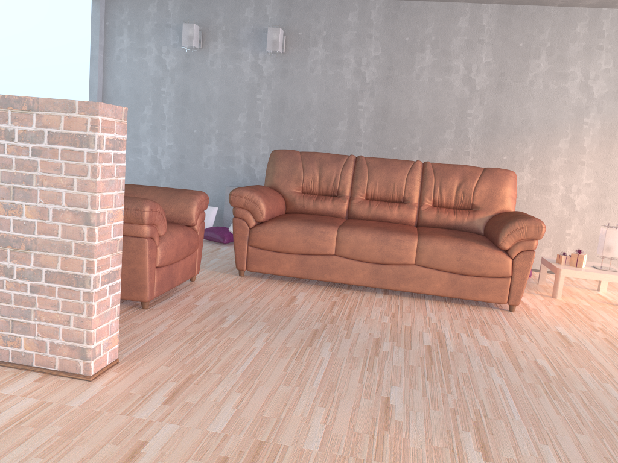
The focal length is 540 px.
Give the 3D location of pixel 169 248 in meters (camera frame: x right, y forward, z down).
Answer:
(-0.81, 3.10, 0.10)

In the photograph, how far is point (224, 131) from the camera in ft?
18.4

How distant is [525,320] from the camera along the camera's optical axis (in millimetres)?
3461

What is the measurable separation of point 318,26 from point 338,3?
0.95 feet

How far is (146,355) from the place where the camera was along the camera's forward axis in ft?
7.72

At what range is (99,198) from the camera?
199 centimetres

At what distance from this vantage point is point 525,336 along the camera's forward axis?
123 inches

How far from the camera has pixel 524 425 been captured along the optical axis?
2.02 m

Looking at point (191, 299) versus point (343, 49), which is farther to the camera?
point (343, 49)

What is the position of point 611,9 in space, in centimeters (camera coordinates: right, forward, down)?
(273, 482, -200)

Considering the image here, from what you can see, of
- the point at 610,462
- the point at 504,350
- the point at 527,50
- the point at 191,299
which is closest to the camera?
the point at 610,462

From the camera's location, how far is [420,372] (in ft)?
8.00

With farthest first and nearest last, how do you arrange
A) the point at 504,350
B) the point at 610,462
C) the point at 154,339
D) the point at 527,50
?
the point at 527,50 > the point at 504,350 > the point at 154,339 > the point at 610,462

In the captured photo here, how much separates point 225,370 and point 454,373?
41.1 inches

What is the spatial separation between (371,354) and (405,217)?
183cm

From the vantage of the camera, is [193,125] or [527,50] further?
[193,125]

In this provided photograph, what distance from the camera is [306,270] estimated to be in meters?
3.83

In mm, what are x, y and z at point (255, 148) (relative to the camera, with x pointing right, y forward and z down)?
(-556, 5573, -870)

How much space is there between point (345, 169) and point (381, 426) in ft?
9.19

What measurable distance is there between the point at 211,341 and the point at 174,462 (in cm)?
102

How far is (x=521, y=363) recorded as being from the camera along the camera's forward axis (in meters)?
2.68

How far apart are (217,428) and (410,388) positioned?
2.85 feet

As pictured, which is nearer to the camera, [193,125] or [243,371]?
[243,371]
